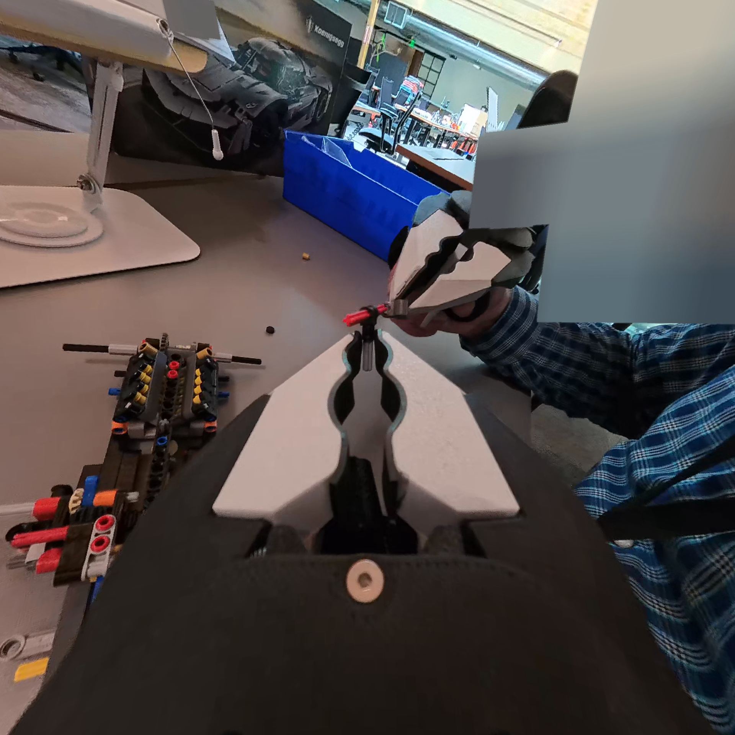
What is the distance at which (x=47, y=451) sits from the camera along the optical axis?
6.87 inches

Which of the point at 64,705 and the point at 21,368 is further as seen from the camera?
the point at 21,368

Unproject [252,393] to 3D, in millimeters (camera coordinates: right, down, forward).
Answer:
(-93, 21, 250)

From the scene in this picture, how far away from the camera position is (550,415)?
178.3cm

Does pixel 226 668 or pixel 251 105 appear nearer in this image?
pixel 226 668

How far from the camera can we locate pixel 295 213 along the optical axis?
1.779 ft

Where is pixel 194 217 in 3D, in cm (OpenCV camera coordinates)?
(-23.1, -20.1, 41.3)

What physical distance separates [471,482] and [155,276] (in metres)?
0.351

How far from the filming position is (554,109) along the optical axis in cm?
18.9

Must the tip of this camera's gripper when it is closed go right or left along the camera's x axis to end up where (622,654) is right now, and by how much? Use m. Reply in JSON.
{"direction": "right", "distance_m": 0.037}

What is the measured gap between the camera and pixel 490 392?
0.371 metres

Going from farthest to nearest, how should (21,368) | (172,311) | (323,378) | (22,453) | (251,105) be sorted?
1. (251,105)
2. (172,311)
3. (21,368)
4. (22,453)
5. (323,378)

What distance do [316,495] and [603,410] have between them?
444 millimetres

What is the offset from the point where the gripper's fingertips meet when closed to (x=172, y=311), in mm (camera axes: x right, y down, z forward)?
(-178, -36, 130)

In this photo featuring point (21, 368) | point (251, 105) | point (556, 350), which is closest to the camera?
point (21, 368)

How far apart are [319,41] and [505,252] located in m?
0.601

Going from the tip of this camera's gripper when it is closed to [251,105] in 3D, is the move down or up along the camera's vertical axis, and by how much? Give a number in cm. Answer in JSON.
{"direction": "up", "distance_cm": 43.3}

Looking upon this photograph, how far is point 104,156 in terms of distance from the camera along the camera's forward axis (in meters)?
0.316

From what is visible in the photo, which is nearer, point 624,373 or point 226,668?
point 226,668

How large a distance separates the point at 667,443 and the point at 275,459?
27.7 centimetres

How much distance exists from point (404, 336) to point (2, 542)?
35.0 centimetres

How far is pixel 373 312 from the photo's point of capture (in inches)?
5.57

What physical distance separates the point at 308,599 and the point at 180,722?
18 millimetres

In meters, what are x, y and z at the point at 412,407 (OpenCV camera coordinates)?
(0.013, 0.012, 0.090)

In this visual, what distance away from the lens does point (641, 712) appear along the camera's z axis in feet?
0.123

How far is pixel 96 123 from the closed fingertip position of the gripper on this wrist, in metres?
0.370

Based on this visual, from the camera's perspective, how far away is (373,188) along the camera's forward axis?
472 millimetres
